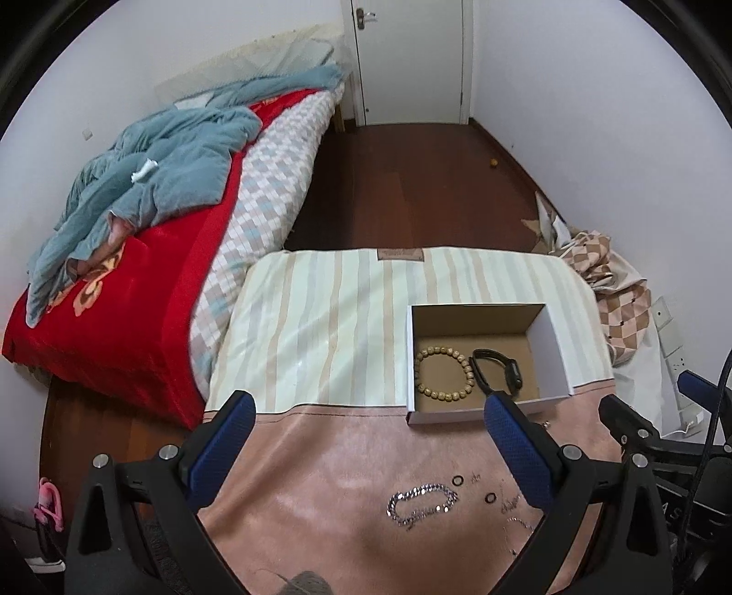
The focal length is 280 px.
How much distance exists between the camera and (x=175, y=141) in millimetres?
624

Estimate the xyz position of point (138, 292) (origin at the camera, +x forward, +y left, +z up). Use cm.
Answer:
(37.8, 41.2, 3.4)

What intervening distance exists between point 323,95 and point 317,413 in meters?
1.46

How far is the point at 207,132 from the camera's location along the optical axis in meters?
0.62

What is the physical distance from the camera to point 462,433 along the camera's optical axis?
290 millimetres

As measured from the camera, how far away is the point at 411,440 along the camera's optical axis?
0.29 meters

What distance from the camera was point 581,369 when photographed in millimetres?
309

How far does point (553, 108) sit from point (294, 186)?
123.6 centimetres

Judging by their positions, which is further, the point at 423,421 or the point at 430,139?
the point at 430,139

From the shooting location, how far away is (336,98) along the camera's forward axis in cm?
120.0

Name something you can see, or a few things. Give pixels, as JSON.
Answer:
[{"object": "chunky chain", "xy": [421, 502]}]

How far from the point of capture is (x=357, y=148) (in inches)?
65.42

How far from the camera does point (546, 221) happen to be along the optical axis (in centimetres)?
78.4

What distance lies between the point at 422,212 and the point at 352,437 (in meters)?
1.12

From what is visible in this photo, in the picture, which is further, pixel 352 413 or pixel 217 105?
pixel 217 105

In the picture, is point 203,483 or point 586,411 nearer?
point 203,483

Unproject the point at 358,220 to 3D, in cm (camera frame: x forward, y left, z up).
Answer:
(120.6, 4.1, 40.3)

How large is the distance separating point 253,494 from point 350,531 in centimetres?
11.7
